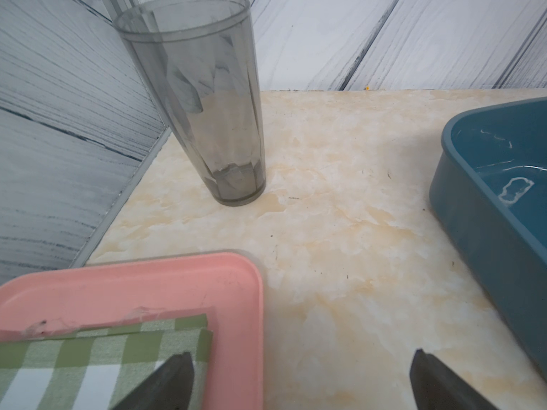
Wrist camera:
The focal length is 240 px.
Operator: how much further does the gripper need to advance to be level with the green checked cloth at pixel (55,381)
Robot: 2.4 centimetres
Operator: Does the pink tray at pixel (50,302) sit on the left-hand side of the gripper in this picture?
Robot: yes
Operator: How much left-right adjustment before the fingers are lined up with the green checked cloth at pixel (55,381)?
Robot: left: 14.1 centimetres
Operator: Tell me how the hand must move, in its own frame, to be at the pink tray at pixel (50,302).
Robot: left: 18.8 centimetres, then down: 4.7 centimetres, then forward: 7.6 centimetres
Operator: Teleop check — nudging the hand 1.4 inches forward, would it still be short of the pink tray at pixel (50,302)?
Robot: yes
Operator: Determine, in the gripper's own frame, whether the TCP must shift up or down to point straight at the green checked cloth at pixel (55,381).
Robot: down
